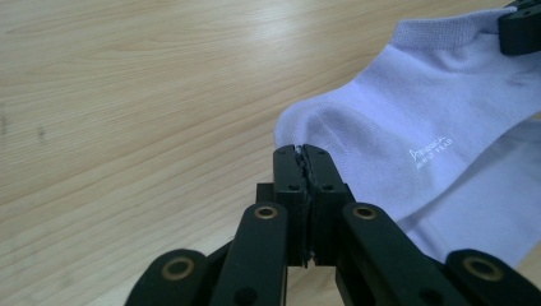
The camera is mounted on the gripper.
How far apart are the spot at pixel (x=120, y=98) and the spot at pixel (x=304, y=119) in real space, point to point? Give it in inches. Digits only.
5.8
How far off is the spot at pixel (x=351, y=134) from the spot at pixel (x=267, y=179)? Give it in inches. Digits only.
2.6
Please report the distance between the lens and the spot at pixel (x=267, y=179). Give it in inches. Digits only.
7.1
In terms of distance from the camera, does the spot at pixel (x=120, y=98) exceed the spot at pixel (x=304, y=119)?
Yes
